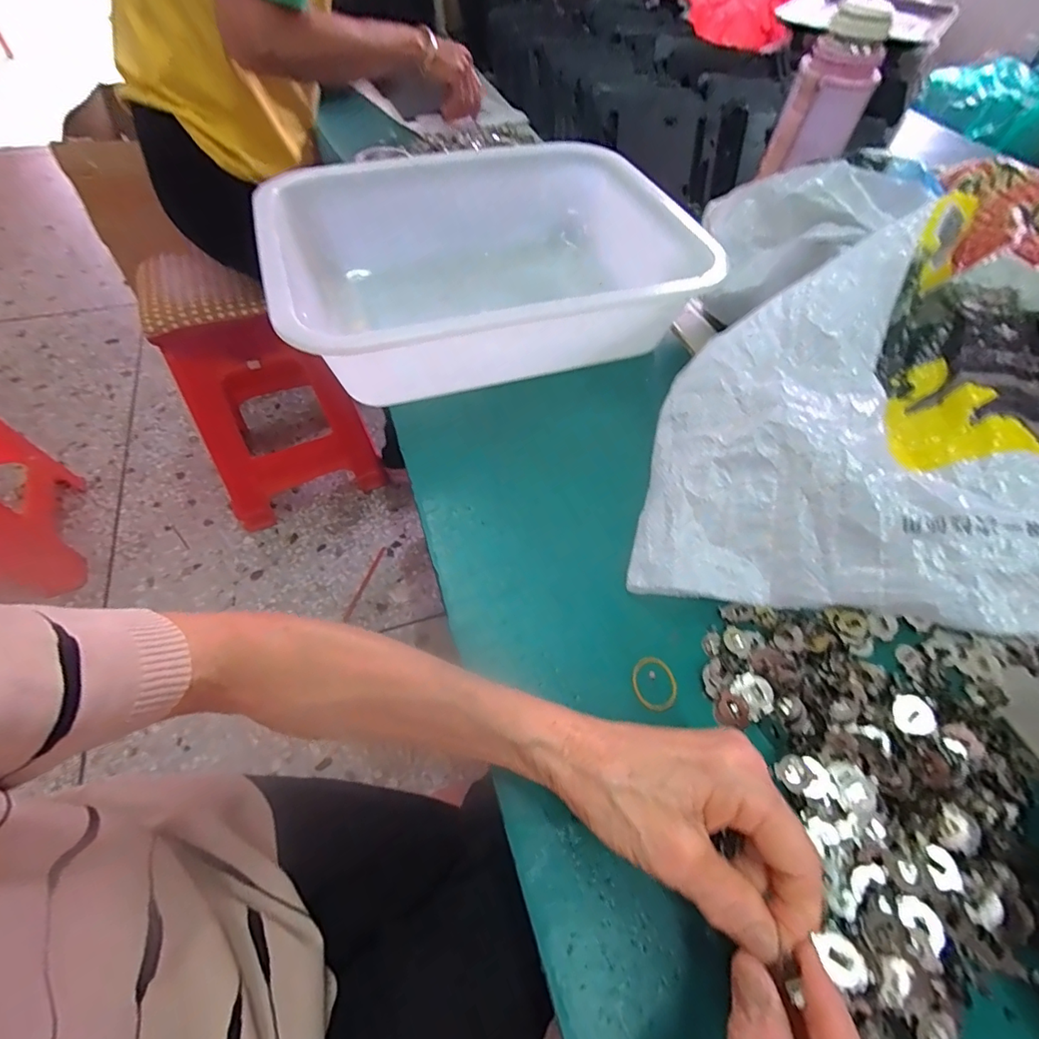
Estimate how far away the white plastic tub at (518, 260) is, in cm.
46.9
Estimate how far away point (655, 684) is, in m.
0.30
